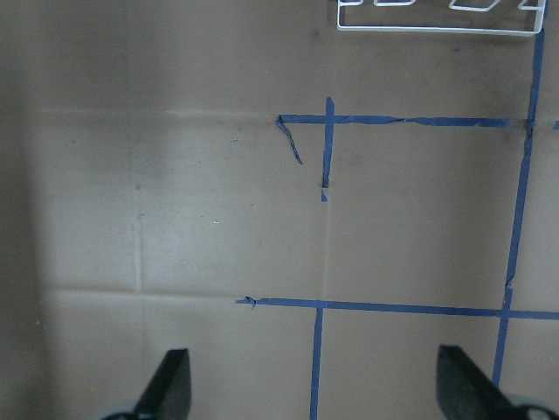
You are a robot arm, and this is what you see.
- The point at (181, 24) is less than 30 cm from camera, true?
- No.
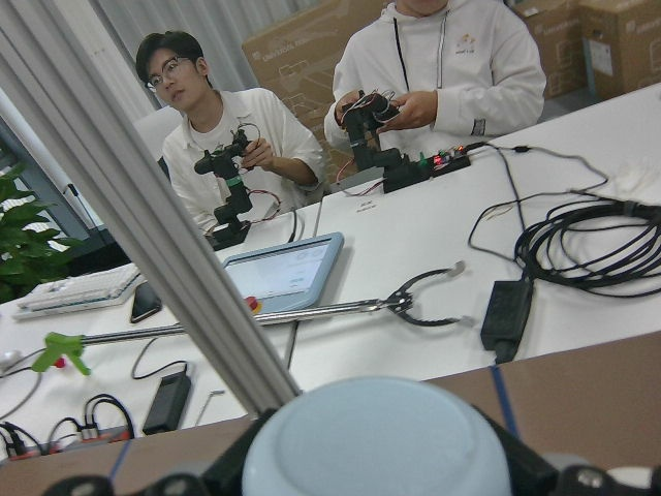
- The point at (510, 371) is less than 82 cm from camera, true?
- Yes.
